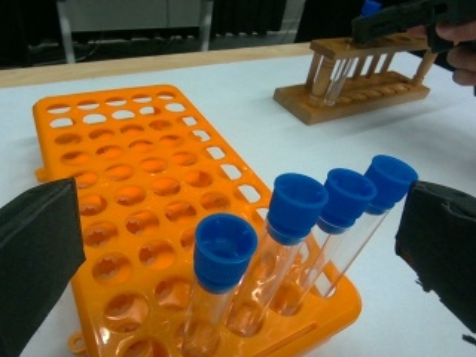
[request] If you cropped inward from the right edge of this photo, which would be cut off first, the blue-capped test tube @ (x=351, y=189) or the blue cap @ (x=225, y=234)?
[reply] the blue-capped test tube
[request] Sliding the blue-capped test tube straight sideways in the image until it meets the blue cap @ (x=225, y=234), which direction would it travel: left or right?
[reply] left
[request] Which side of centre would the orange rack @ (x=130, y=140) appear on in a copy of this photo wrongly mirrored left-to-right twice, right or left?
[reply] left
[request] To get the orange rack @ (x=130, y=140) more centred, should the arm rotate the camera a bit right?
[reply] no
